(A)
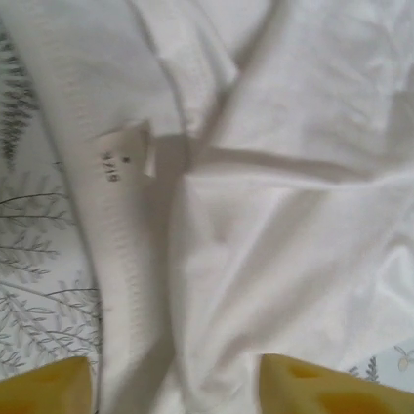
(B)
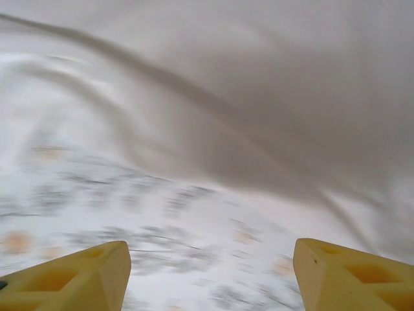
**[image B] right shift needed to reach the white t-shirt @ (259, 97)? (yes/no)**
Yes.

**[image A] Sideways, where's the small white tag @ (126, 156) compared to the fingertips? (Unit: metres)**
0.019 to the left

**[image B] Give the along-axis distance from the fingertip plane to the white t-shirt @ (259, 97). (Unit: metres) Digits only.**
0.111

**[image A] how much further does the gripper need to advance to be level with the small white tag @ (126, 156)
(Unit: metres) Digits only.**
0.086

